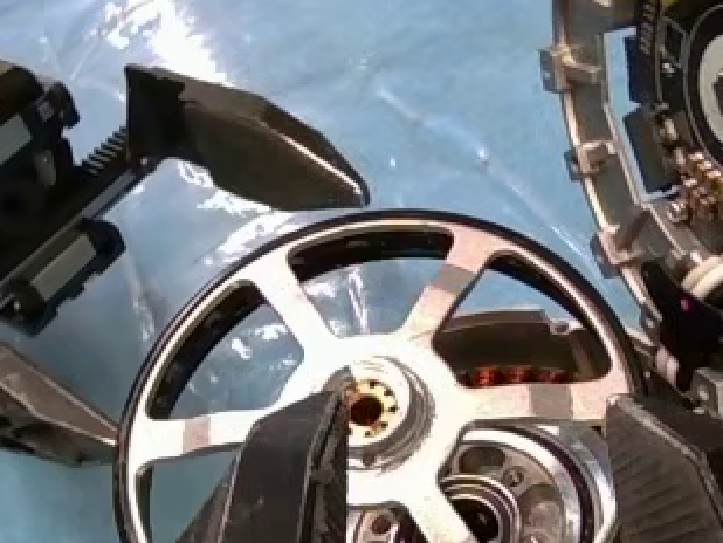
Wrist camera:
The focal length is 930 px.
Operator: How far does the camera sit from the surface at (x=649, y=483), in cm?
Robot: 8.6 centimetres.
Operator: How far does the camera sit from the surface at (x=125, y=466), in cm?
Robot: 13.6 centimetres.
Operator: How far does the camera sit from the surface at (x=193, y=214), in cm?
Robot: 31.4 centimetres.
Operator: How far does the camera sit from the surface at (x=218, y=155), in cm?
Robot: 22.5 centimetres.
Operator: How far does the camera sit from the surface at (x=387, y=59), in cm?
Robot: 33.6 centimetres.
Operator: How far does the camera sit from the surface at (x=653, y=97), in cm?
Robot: 14.3 centimetres.
